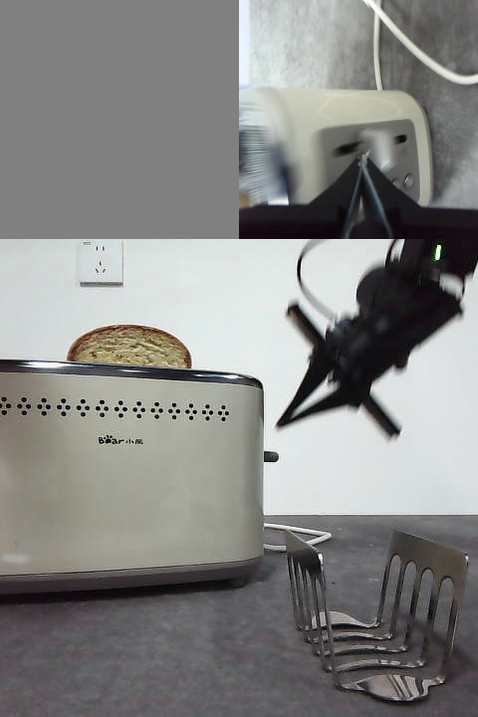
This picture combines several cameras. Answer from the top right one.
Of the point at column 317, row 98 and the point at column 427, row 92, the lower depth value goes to the point at column 317, row 98.
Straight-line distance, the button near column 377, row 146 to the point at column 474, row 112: 103 millimetres.
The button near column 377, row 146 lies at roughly 189 millimetres from the camera.
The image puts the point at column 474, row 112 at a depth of 213 millimetres.
